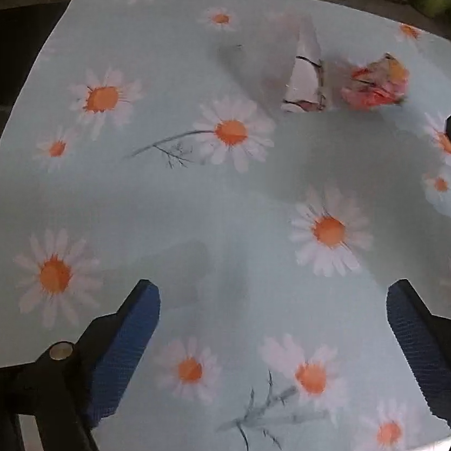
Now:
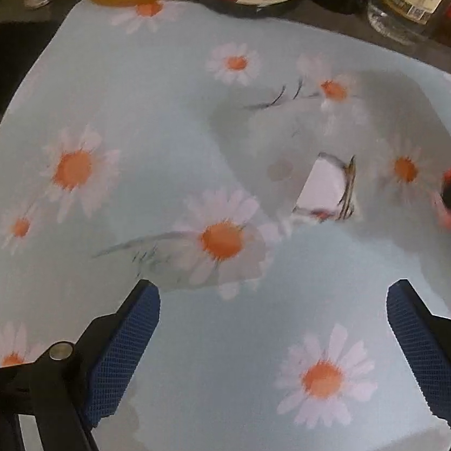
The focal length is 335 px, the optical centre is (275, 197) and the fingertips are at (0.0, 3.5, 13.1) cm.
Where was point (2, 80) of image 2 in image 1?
[13, 59]
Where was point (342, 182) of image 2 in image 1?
[316, 81]
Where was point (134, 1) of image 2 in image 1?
out of view
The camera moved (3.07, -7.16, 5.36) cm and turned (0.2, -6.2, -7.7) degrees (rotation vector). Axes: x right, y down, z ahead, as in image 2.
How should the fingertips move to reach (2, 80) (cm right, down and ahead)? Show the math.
Match in image 1: (13, 59)
Lens distortion: too large to triangulate
Depth ~ 19.4 cm
Right of the camera ~ -22.5 cm
Down from the camera ~ -9.6 cm
Offset = (right, down, depth) - fingertips = (-22.5, -9.6, 19.4) - (0.0, 3.5, 13.1) = (-22.5, -13.1, 6.3) cm
Between the fingers? no
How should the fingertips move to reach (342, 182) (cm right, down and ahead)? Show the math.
Match in image 1: (316, 81)
Lens distortion: too large to triangulate
Depth ~ 17.4 cm
Right of the camera = (x - centre x) * depth / focal length = (342 - 275) * 17.4 / 335 = 3.5 cm
Down from the camera = (y - centre y) * depth / focal length = (182 - 197) * 17.4 / 335 = -0.8 cm
Offset = (right, down, depth) - fingertips = (3.5, -0.8, 17.4) - (0.0, 3.5, 13.1) = (3.5, -4.3, 4.3) cm
Between the fingers? no
